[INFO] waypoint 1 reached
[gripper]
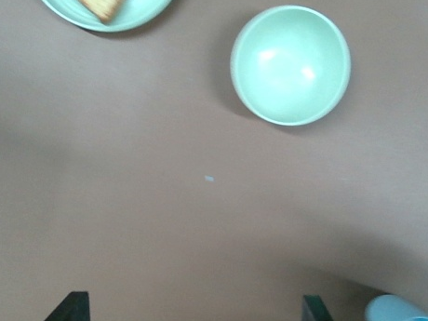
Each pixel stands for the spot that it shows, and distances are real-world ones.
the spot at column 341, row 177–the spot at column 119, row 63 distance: 33 cm.
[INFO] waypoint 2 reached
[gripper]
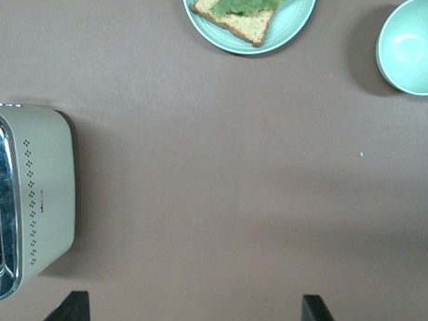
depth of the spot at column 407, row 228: 58 cm.
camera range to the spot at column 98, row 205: 61 cm.
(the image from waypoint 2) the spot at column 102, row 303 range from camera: 63 cm.
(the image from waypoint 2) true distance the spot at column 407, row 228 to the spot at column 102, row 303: 54 cm.
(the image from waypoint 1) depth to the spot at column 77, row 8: 46 cm.
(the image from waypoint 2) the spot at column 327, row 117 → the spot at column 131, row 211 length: 36 cm.
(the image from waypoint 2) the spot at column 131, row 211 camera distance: 61 cm.
